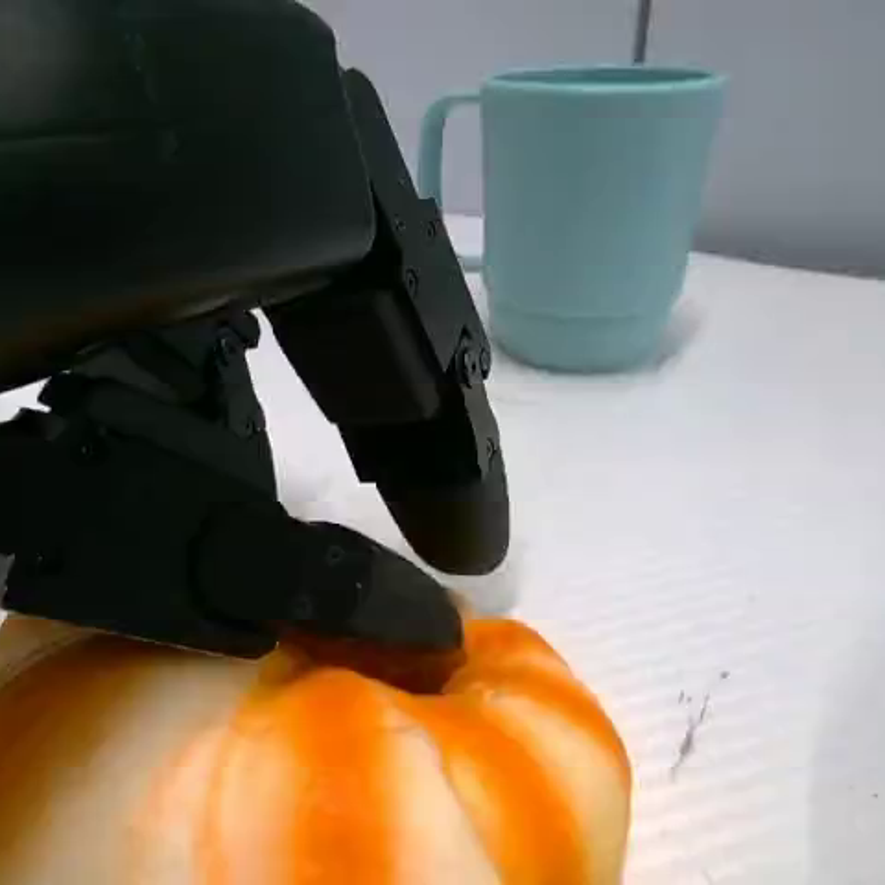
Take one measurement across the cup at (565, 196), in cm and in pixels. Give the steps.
Real span ≈ 11.8 cm
Edge pixels: (553, 369), (575, 69)
Span in pixels = √((575 - 553)² + (369 - 69)²) = 301 px
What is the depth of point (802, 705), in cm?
14.2
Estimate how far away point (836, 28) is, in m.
0.341
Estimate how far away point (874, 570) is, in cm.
17.2
